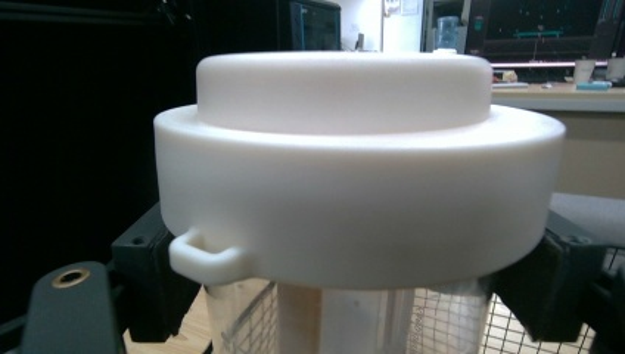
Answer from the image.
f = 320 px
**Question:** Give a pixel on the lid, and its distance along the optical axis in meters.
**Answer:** (x=354, y=161), 0.04 m

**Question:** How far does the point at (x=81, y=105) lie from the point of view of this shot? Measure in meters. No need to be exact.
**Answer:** 0.93

